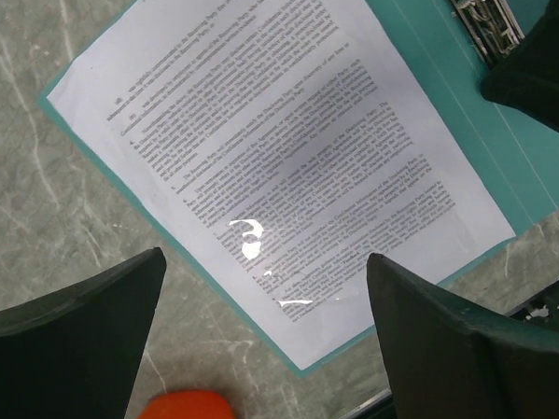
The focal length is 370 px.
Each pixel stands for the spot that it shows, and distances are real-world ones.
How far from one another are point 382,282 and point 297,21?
7.57 inches

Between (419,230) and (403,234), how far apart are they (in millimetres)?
13

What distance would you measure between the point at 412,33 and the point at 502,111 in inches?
3.42

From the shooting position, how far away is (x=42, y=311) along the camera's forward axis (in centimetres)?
8.3

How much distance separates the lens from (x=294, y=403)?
33.3cm

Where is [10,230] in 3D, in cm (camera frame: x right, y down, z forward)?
(-21.2, 1.6, 28.3)

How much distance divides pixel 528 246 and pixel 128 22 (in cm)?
34.2

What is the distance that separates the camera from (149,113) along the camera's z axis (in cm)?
26.0

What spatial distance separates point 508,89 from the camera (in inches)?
9.03

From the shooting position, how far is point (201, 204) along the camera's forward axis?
279 millimetres

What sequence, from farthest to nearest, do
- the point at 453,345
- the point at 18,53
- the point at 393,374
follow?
1. the point at 18,53
2. the point at 393,374
3. the point at 453,345

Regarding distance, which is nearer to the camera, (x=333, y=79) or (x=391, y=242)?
(x=333, y=79)

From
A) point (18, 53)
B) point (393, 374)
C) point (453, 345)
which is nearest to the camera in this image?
point (453, 345)

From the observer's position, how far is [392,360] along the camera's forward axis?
11.5 centimetres

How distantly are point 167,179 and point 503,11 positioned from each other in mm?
257

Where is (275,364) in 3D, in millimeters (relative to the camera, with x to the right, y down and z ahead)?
(-3, 137, 321)

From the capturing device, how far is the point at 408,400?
0.331 feet

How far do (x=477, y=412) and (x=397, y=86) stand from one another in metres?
0.229

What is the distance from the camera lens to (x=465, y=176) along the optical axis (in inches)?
10.78

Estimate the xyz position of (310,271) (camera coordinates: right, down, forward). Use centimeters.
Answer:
(2.5, 5.0, 29.5)

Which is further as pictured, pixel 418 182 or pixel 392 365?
pixel 418 182

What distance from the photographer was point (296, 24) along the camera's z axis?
0.803ft

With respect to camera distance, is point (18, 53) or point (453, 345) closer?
point (453, 345)
